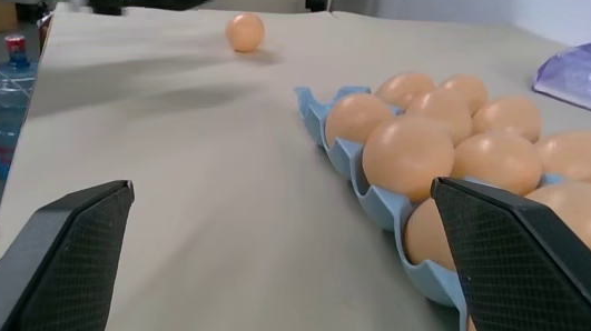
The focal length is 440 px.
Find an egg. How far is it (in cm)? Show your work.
Location: (409, 151)
Opposite edges: (369, 138), (449, 171)
Span in the image = sqrt((449 - 369)^2 + (171 - 138)^2) = 87 px
True span: about 4.0 cm
Depth = focal length * true span / span in the image = 440 * 4.0 / 87 = 20.2 cm
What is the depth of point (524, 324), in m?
0.070
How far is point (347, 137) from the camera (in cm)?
24.3
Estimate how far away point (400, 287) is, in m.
0.193
